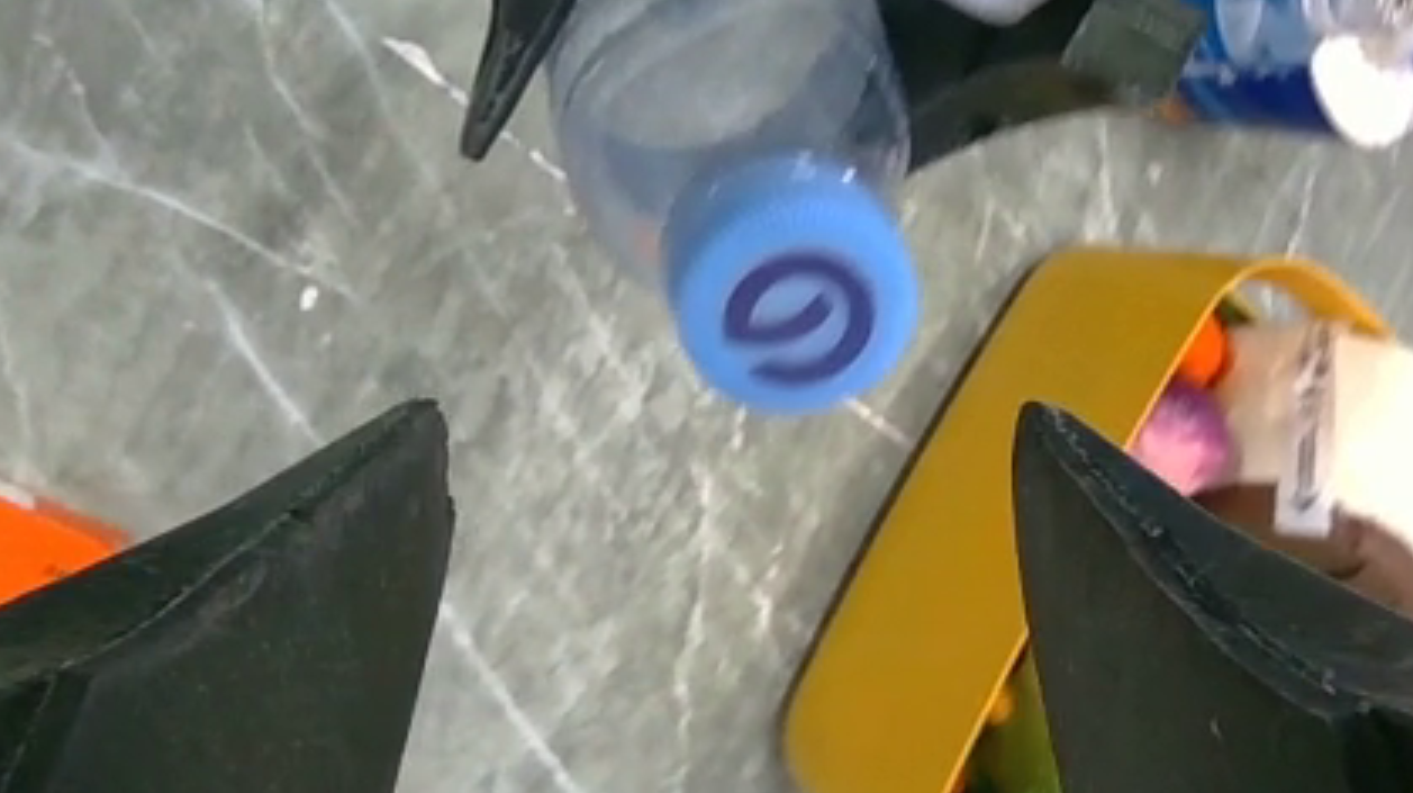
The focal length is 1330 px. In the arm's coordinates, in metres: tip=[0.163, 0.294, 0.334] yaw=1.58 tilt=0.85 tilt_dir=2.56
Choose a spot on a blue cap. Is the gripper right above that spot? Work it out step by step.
Blue cap: at (790, 264)
Where the gripper would land: (218, 154)
Error right in the image ≈ 0.016 m
Error up in the image ≈ 0.016 m (measured parallel to the ground, though from here the point appears below the landing spot)
Image right, in the arm's axes = (cos(yaw), sin(yaw)) = (cos(1.58), sin(1.58)) = (-0.009, 1.000)
Image up, in the arm's axes = (-sin(yaw), cos(yaw)) = (-1.000, -0.009)
Move = error right × image right + error up × image up = 0.016 × (-0.009, 1.000) + 0.016 × (-1.000, -0.009) = (-0.016, 0.016) m
Target = tip + move = (0.163, 0.294) + (-0.016, 0.016) = (0.147, 0.310) m
Length of the move = √((-0.016)² + 0.016²) = 0.023 m
Lined up (within 0.02 m)? 0.023 ≥ 0.02, so no
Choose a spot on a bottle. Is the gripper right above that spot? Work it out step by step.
Bottle: at (723, 79)
Where the gripper would land: (218, 154)
Error right in the image ≈ 0.033 m
Error up in the image ≈ 0.036 m
Image right, in the arm's axes = (cos(yaw), sin(yaw)) = (cos(1.58), sin(1.58)) = (-0.009, 1.000)
Image up, in the arm's axes = (-sin(yaw), cos(yaw)) = (-1.000, -0.009)
Move = error right × image right + error up × image up = 0.033 × (-0.009, 1.000) + 0.036 × (-1.000, -0.009) = (-0.036, 0.033) m
Target = tip + move = (0.163, 0.294) + (-0.036, 0.033) = (0.127, 0.327) m
Length of the move = √((-0.036)² + 0.033²) = 0.049 m
Lined up (within 0.02 m)? 0.049 ≥ 0.02, so no
